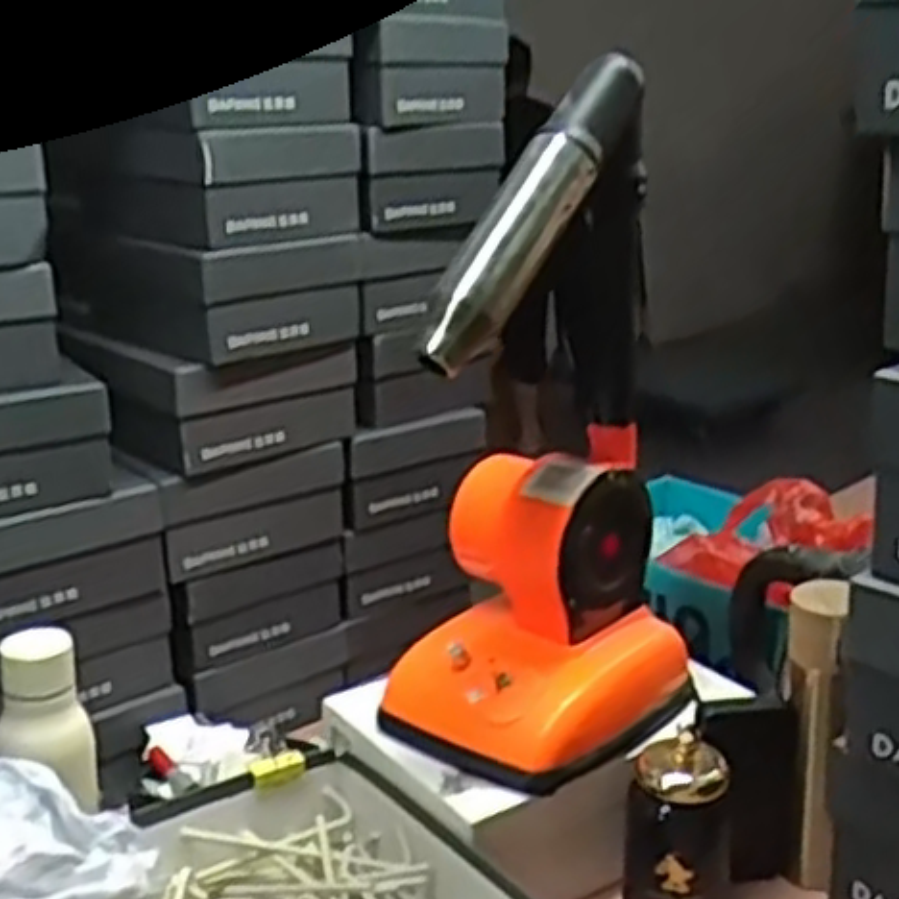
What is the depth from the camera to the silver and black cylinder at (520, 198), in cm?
87.3
